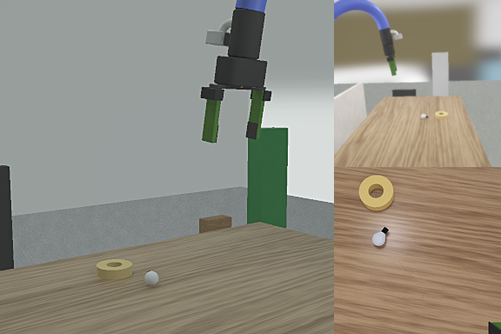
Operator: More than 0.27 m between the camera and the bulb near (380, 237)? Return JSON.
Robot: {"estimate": true}
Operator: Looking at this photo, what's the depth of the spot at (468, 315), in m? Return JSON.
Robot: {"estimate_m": 0.421}
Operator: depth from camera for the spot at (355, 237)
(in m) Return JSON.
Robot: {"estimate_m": 0.444}
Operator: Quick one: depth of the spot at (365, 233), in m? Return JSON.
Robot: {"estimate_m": 0.447}
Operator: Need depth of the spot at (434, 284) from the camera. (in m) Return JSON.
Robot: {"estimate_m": 0.431}
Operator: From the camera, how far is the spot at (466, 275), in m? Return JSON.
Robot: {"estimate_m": 0.437}
